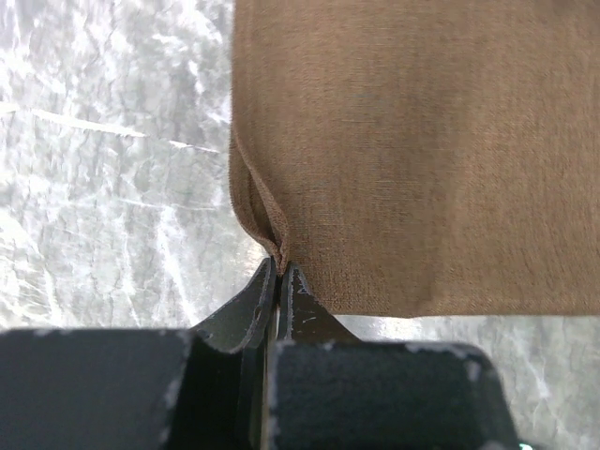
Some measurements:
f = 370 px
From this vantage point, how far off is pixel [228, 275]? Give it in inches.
7.7
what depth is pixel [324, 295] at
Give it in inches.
7.3
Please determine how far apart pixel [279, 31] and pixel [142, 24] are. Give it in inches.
2.9
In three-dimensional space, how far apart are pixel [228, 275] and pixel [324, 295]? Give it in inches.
2.1
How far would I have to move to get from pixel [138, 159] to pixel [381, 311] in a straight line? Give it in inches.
6.0
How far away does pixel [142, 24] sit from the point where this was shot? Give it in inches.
7.7
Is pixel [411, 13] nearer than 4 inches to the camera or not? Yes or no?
no
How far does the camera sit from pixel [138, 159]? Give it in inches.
7.7
